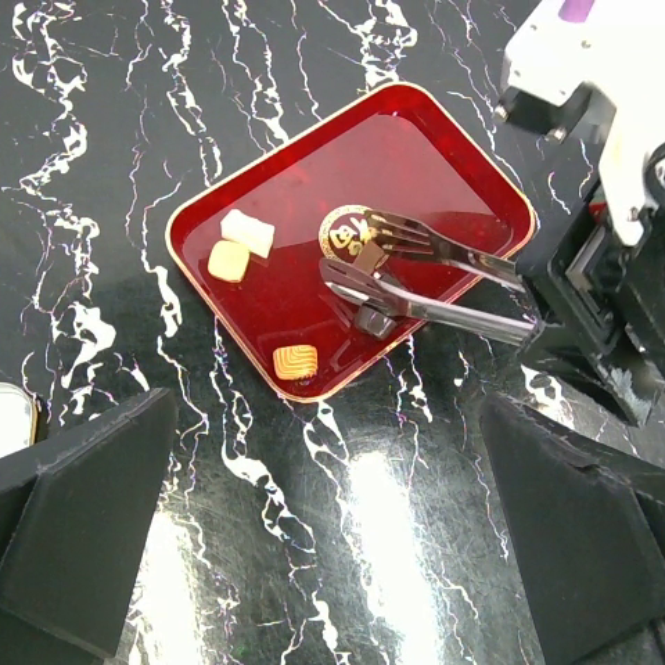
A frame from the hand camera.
From the fingertips, how far forward (along the gripper axis) is the red tray seen at 391,153 (inches)?
Answer: Around 12.1 inches forward.
In which direction and by how much should the end effector translate sideways to align with the red tray seen at 391,153 (inches)?
Answer: Around 1.7 inches to the right.
